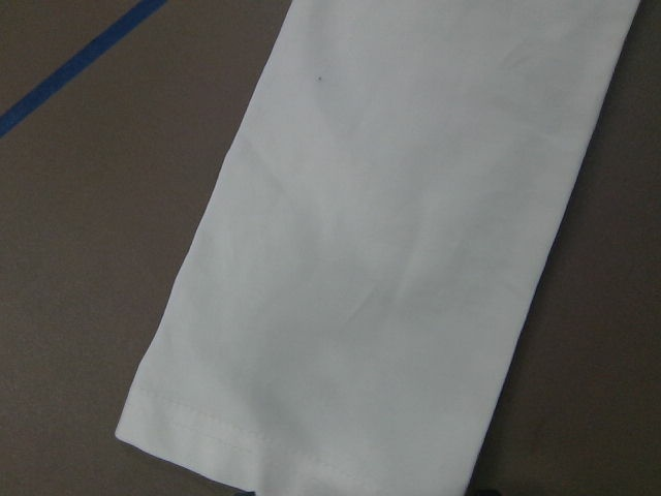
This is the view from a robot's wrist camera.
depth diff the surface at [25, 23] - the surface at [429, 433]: 0.073 meters
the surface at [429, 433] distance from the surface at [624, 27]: 0.164 meters
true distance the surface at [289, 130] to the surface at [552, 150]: 0.099 meters
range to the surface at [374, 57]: 0.192 meters
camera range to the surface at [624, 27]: 0.177 meters
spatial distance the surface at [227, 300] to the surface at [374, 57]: 0.112 meters
